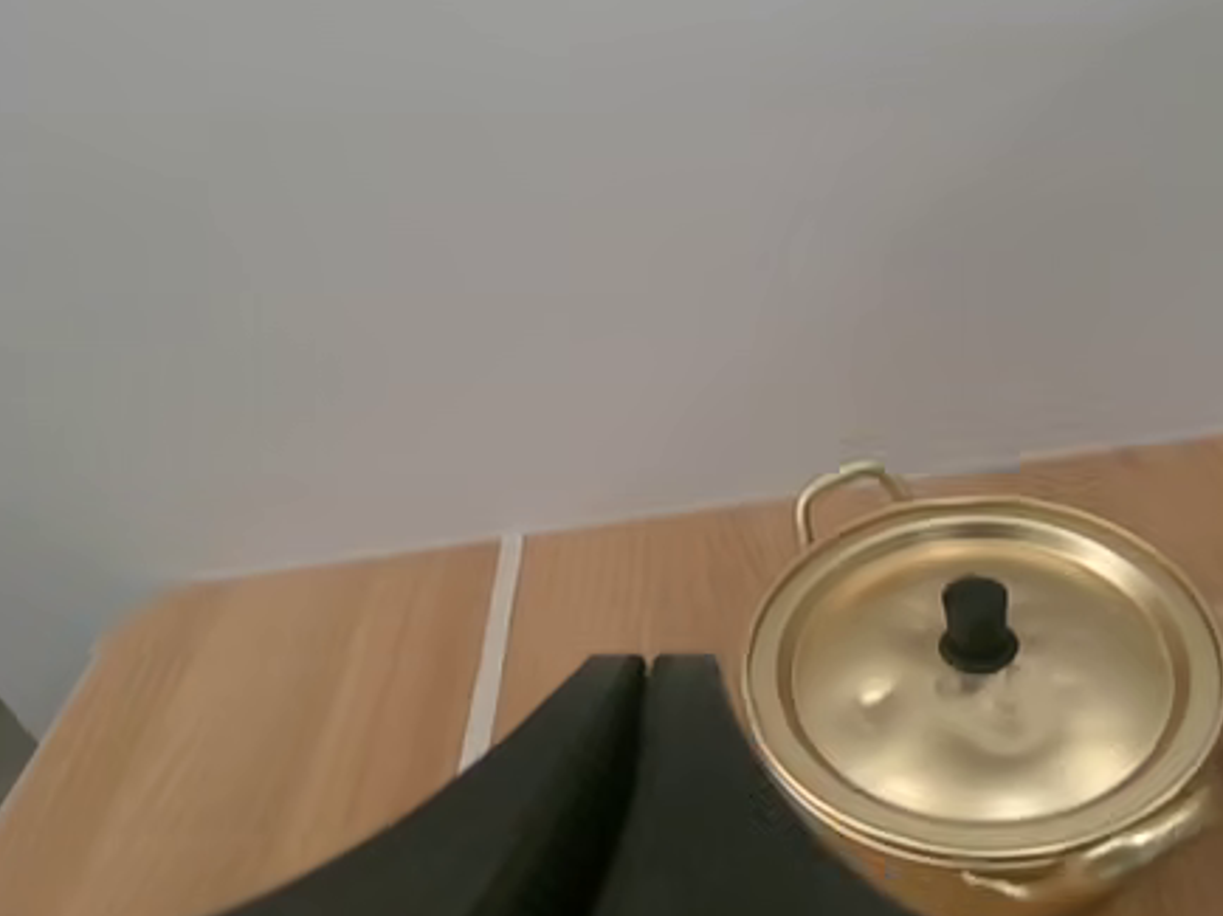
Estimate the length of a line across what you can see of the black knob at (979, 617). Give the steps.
Real size: about 3.2 cm
Endpoints: (979, 579), (979, 672)
Size in pixels = 672 - 579 = 93 px
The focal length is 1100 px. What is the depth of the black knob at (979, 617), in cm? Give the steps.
Depth = focal length * real size / size in pixels = 1100 * 3.2 / 93 = 37.8 cm
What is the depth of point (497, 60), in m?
0.456
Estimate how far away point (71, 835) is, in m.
0.473
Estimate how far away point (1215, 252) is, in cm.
53.2
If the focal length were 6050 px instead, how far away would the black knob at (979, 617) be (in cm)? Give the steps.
Depth = focal length * real size / size in pixels = 6050 * 3.2 / 93 = 208.2 cm
